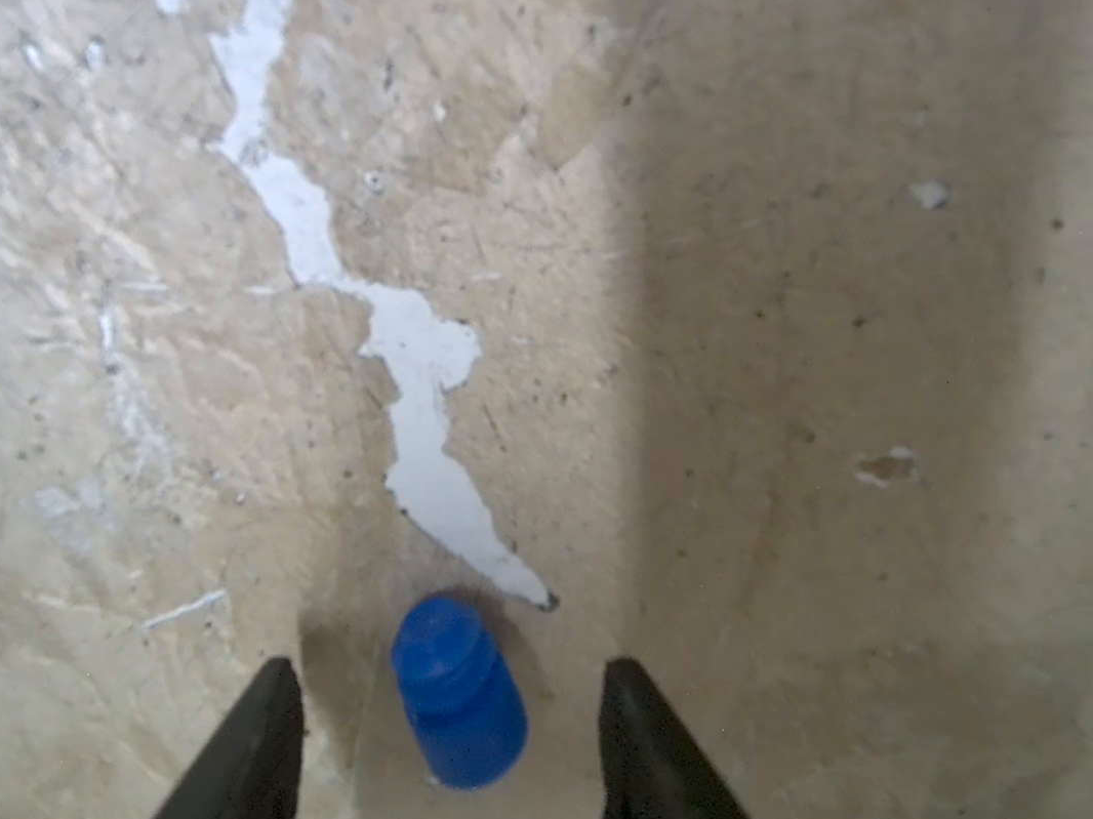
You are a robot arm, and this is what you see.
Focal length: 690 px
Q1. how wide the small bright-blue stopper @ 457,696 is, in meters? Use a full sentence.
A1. The real width of the small bright-blue stopper @ 457,696 is roughly 0.015 meters.

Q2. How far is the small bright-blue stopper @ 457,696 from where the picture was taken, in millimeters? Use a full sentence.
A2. Looking through the camera, the small bright-blue stopper @ 457,696 is about 92 millimeters away.

